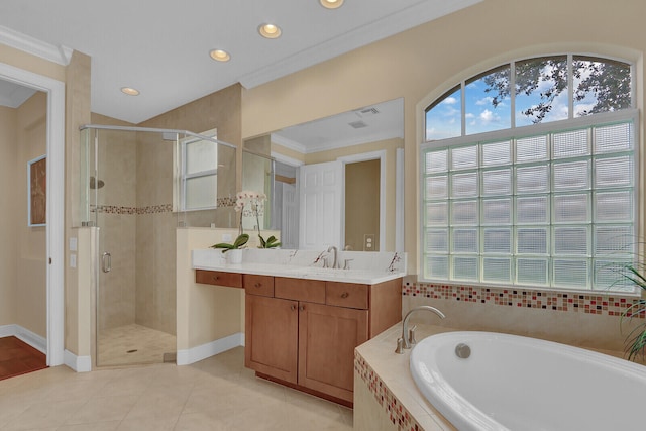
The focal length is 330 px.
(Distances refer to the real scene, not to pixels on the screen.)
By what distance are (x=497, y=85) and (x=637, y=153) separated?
2.70 feet

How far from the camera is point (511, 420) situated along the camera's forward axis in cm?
150

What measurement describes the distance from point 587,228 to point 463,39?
1354 mm

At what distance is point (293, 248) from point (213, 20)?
5.95 ft

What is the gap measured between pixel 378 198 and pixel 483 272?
84 cm

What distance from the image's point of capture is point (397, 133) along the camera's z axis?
2.37m

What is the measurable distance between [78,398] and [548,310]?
2931 mm

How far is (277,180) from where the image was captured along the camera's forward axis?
292 cm

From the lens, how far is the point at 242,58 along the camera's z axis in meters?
2.89

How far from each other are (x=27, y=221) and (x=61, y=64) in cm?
167

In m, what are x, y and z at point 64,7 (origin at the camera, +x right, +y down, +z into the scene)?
(-1.75, -1.41, 2.26)

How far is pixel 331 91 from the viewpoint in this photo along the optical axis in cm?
269

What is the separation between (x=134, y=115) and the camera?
4.15 m

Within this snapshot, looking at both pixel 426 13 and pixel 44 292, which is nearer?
pixel 426 13

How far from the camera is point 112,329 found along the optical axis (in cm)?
291

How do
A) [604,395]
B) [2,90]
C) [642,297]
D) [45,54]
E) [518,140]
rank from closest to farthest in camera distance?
1. [604,395]
2. [642,297]
3. [518,140]
4. [45,54]
5. [2,90]

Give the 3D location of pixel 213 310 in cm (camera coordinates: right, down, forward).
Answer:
(-99, 85, 300)

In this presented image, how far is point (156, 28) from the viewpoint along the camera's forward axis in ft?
8.14

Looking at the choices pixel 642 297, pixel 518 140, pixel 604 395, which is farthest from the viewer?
pixel 518 140

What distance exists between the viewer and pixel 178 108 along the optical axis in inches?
154

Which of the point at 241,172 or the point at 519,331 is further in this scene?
the point at 241,172

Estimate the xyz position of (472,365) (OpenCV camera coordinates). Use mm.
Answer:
(751, 754, 1672)

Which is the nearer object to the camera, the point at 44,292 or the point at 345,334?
the point at 345,334
